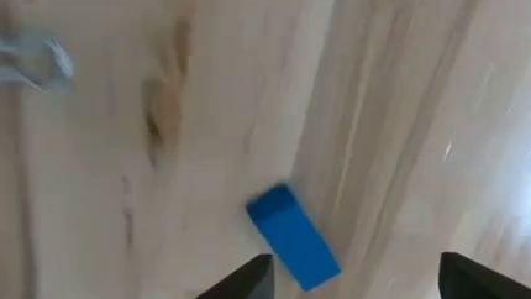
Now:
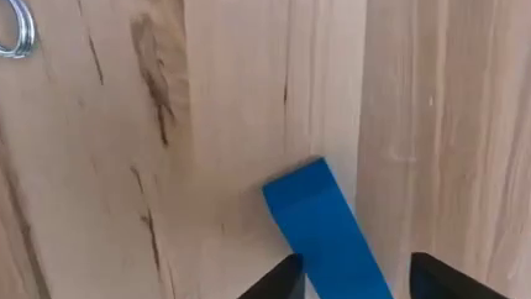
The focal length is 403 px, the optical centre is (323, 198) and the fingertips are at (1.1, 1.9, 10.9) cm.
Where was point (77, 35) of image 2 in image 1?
[102, 83]
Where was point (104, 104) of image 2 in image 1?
[111, 135]
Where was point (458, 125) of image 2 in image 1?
[358, 168]
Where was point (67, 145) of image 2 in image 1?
[75, 159]
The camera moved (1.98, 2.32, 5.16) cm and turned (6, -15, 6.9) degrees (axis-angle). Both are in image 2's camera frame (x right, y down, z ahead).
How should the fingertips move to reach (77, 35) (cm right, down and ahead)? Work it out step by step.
Same point in image 1: (102, 83)
Lens distortion: small
Without the rotation = (102, 83) rotated by (-6, 15, -6.9) degrees = (219, 155)
Parallax in x = 219 - 77 = 142 px
Pixels from centre = 219 - 323 = -104 px
Depth = (focal length × move right - pixels from centre × move ahead) / parallax = (403 × 1.98 - (-104) × 5.16) / 142 = (797.94 - (-536.64)) / 142 = 1334.58 / 142 = 9.4 cm
Right of the camera ≈ -5.9 cm
Down from the camera ≈ -3.9 cm
Offset = (right, down, depth) - fingertips = (-5.9, -3.9, 9.4) - (1.1, 1.9, 10.9) = (-7.0, -5.8, -1.5) cm
If I closed now, would that point be between the fingertips? no
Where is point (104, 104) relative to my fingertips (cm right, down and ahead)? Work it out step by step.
Same point in image 1: (111, 135)
Lens distortion: small
Without the rotation = (111, 135) rotated by (-6, 15, -6.9) degrees = (230, 199)
Parallax in x = 230 - 104 = 126 px
Pixels from centre = 230 - 323 = -93 px
Depth = (focal length × move right - pixels from centre × move ahead) / parallax = (403 × 1.98 - (-93) × 5.16) / 126 = (797.94 - (-479.88)) / 126 = 1277.82 / 126 = 10.1 cm
Right of the camera = (x - centre x) × depth / focal length = (104 - 323) × 10.1 / 403 = -5.5 cm
Down from the camera = (y - centre y) × depth / focal length = (104 - 198) × 10.1 / 403 = -2.4 cm
Offset = (right, down, depth) - fingertips = (-5.5, -2.4, 10.1) - (1.1, 1.9, 10.9) = (-6.6, -4.3, -0.8) cm
If I closed now, would that point be between the fingertips? no
